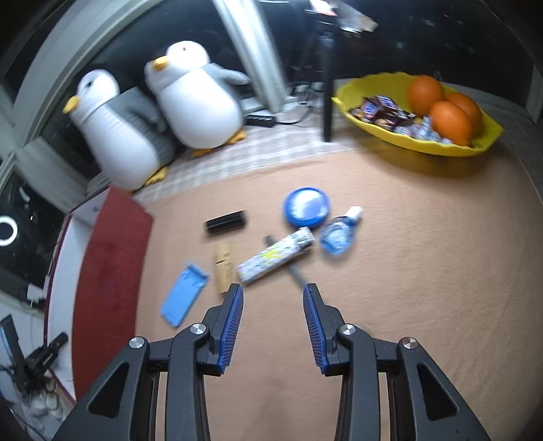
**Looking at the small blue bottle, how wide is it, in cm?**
3

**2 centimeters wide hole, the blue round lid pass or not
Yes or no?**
no

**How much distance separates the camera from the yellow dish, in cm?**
26

